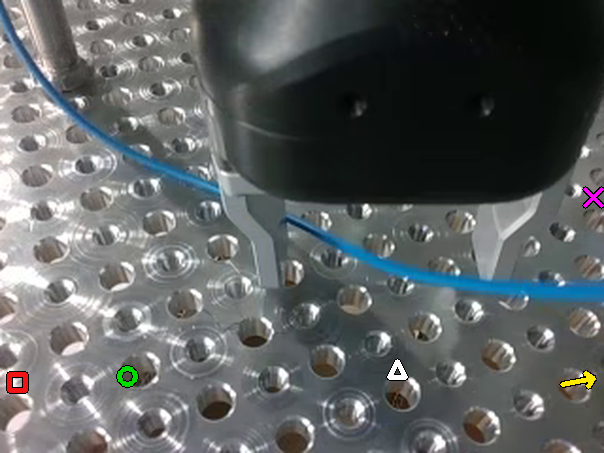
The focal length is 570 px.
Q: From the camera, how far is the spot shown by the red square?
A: The range from the camera to the spot shown by the red square is 5.4 inches.
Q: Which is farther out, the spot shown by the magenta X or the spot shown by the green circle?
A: In terms of distance to the camera, between the spot shown by the magenta X and the spot shown by the green circle the larger belongs to the spot shown by the magenta X.
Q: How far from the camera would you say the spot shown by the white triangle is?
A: The distance from the camera to the spot shown by the white triangle comes out to 5.6 inches.
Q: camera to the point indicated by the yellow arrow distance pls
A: By my estimate, the point indicated by the yellow arrow is 5.6 inches from the camera.
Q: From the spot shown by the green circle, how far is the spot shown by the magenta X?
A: The direct distance between the spot shown by the green circle and the spot shown by the magenta X works out to 5.9 inches.
